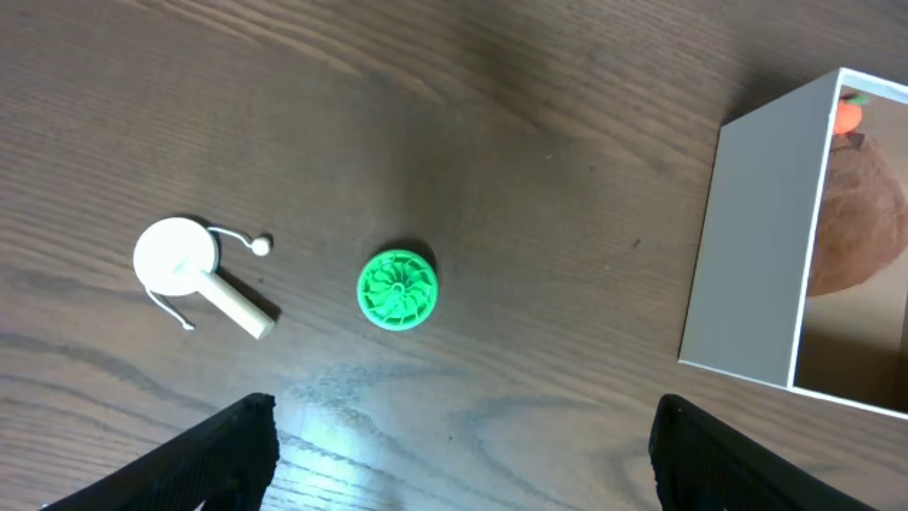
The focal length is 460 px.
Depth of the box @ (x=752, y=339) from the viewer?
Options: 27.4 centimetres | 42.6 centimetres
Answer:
27.4 centimetres
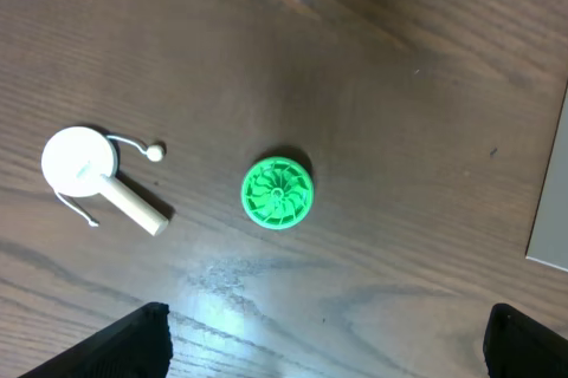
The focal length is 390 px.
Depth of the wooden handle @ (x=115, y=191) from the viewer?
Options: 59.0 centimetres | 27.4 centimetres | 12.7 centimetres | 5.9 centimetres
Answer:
27.4 centimetres
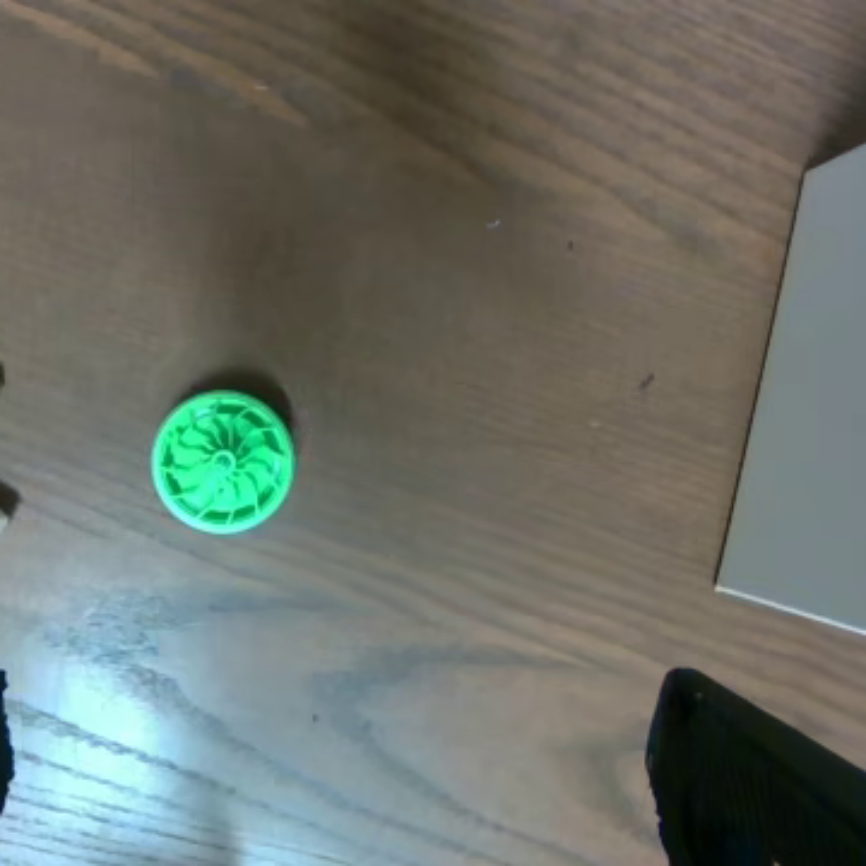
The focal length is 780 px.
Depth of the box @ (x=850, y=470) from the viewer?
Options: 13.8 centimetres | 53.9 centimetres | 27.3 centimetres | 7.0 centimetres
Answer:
27.3 centimetres
